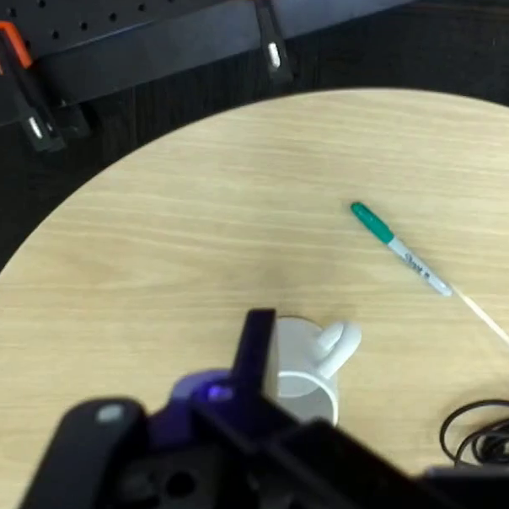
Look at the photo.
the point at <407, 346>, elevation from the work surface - 0.0 centimetres
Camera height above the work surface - 58.0 centimetres
